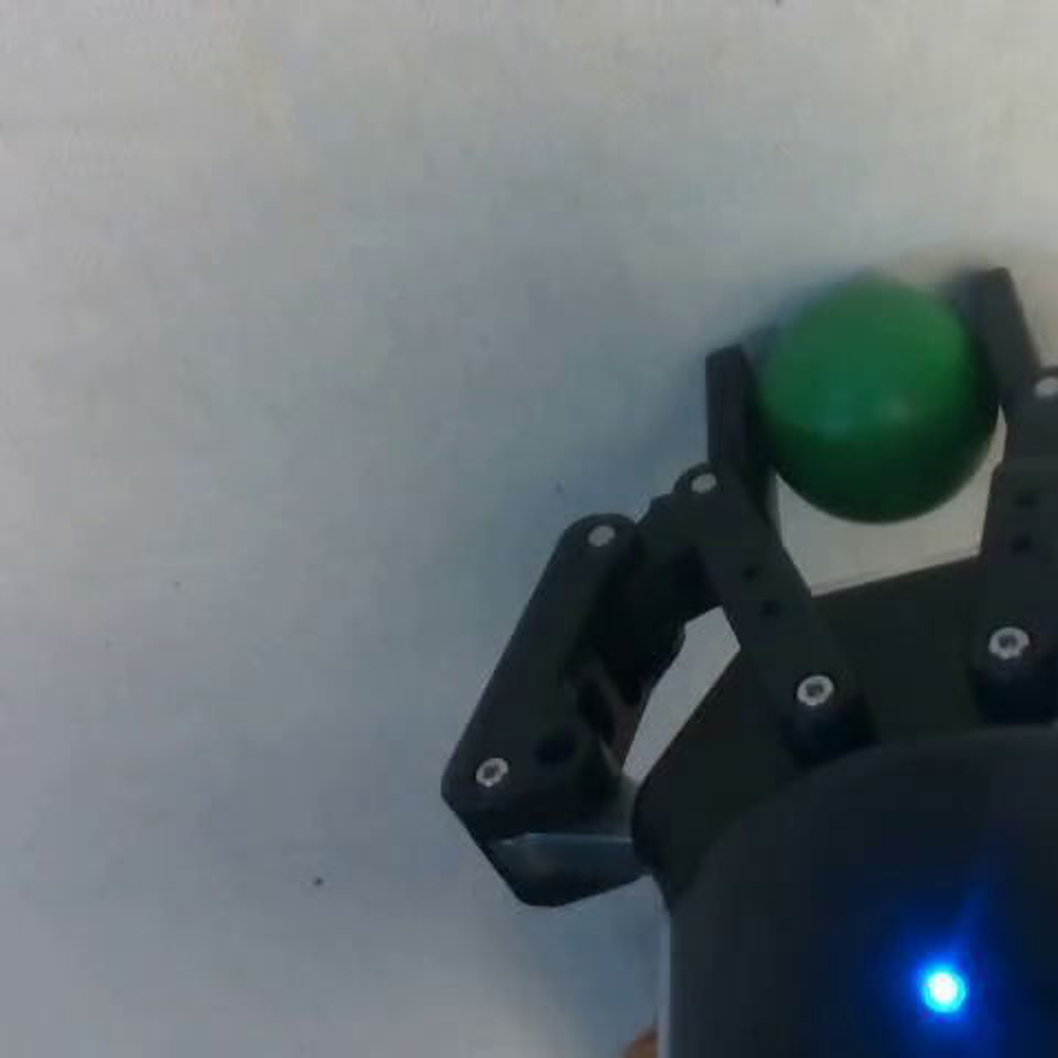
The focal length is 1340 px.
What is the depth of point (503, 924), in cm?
38.2
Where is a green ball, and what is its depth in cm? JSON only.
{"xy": [873, 380], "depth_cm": 22.3}
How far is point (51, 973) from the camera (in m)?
0.397
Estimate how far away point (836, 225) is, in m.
0.241
